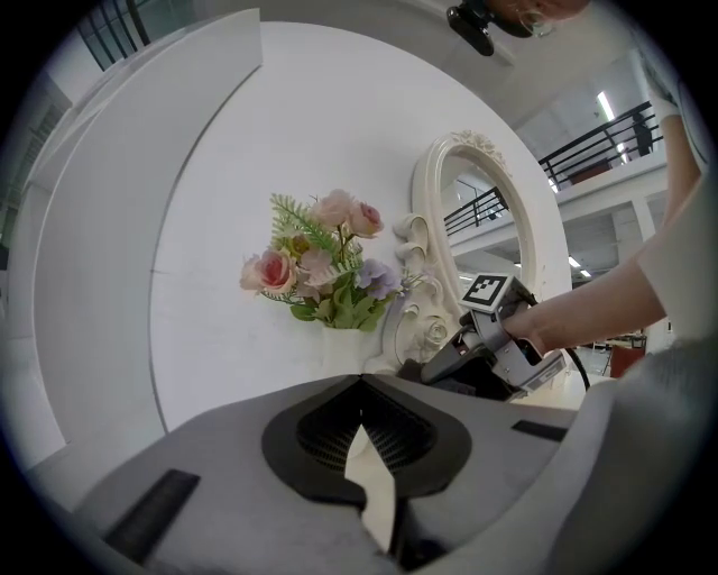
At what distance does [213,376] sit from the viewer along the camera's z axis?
9.67 inches

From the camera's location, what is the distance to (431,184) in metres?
0.33

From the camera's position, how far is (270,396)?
0.07 metres

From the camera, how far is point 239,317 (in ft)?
0.89

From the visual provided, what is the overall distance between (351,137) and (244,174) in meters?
0.27

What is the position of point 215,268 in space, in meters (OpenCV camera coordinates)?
(-0.273, -0.036, 0.265)

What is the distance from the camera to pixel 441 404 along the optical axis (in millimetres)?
63

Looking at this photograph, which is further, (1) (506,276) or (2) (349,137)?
(2) (349,137)

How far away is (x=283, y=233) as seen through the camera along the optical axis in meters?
0.15

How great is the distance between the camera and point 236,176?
10.93 inches

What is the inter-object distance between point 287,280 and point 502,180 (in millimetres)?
793

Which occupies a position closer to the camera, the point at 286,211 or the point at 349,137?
the point at 286,211

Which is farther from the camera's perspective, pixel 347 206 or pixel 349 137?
pixel 349 137

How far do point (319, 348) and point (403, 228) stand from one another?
11.39 inches

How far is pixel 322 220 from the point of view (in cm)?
14.5

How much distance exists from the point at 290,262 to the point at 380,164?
0.37 m

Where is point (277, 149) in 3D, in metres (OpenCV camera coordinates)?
(-0.186, -0.315, 0.301)

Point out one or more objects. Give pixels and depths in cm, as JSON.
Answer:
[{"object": "flowers", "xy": [327, 276], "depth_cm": 15.8}]
